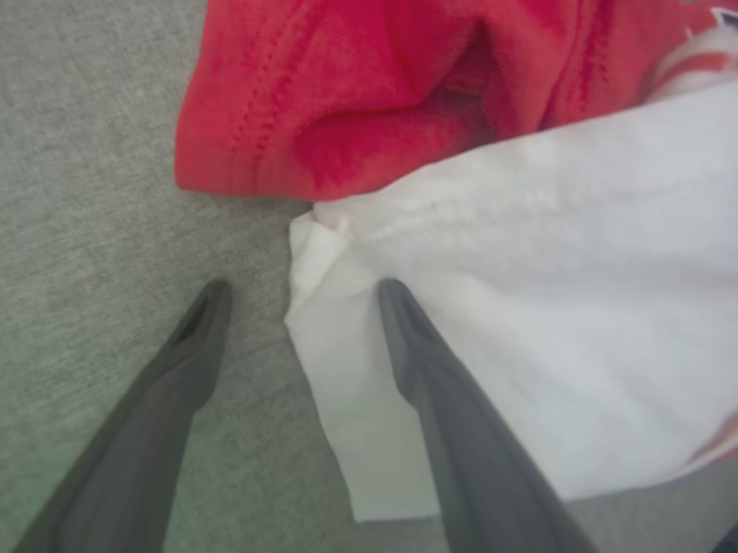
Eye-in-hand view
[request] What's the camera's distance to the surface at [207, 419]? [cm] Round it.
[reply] Somewhere near 9 centimetres.
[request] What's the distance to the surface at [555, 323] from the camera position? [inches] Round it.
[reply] That's 4 inches.
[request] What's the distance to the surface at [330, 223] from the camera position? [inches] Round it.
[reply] Estimated at 4 inches.
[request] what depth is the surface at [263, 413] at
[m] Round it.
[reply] The surface at [263, 413] sits about 0.10 metres away.
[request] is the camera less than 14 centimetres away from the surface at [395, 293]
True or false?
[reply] True
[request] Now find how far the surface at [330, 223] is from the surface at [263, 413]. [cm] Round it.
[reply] approx 5 centimetres
